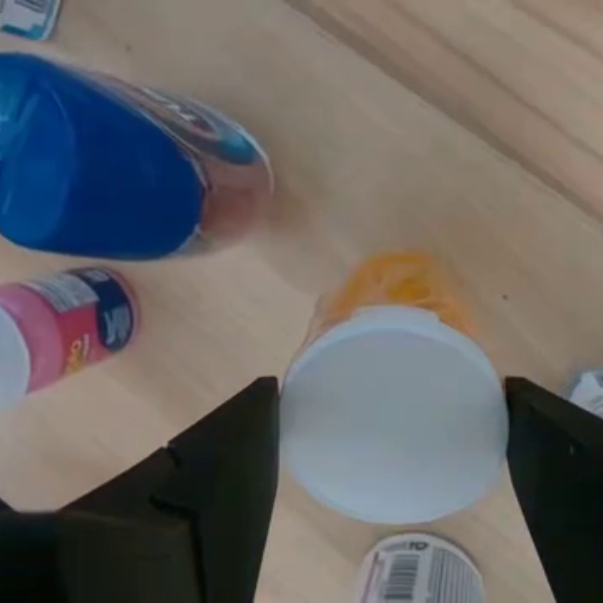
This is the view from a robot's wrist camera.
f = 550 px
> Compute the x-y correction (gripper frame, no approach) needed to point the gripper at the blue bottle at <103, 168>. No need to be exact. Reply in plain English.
I'd say 6 cm left and 4 cm up.
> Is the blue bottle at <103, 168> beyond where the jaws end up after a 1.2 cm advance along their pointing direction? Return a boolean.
true
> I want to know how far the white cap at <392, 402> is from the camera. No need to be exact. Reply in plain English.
Roughly 11 cm from the viewpoint.
